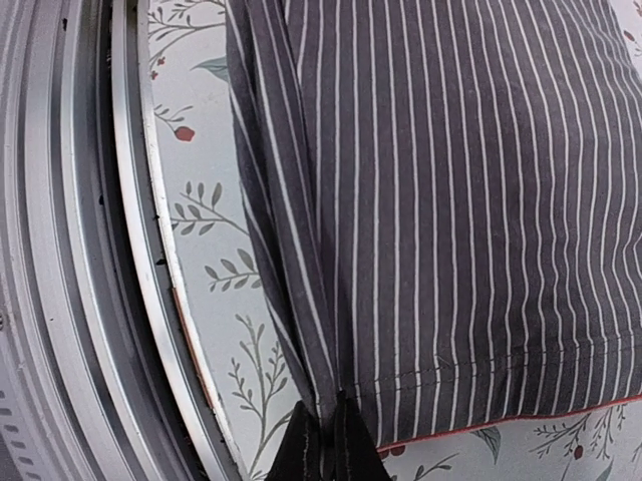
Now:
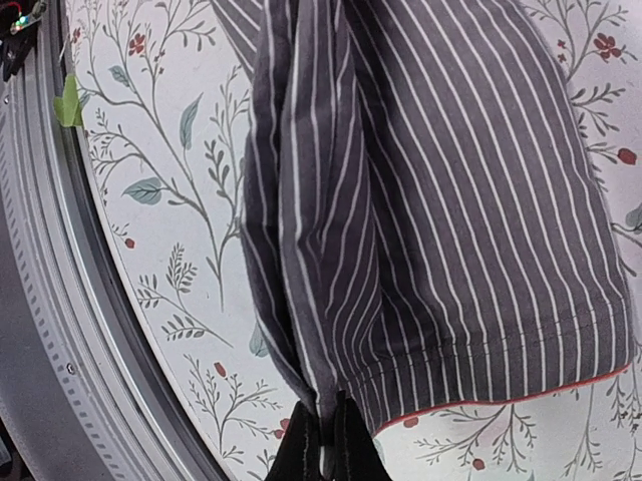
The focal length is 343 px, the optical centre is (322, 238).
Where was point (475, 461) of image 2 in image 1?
[577, 448]
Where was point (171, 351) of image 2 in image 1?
[211, 308]
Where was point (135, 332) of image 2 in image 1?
[125, 279]
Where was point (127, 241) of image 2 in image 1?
[181, 129]
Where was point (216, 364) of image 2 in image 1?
hidden
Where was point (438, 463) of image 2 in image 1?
[547, 455]
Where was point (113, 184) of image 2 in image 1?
[180, 54]
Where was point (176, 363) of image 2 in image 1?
[214, 328]
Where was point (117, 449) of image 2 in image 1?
[47, 453]
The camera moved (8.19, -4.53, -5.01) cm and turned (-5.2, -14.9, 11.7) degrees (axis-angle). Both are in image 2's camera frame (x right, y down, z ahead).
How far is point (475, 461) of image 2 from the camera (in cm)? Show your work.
In image 1: (577, 448)
Lens distortion: too large to triangulate
Depth ~ 12.5 cm
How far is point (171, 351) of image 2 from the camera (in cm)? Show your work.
In image 1: (211, 308)
Lens distortion: too large to triangulate
Depth ~ 17.3 cm
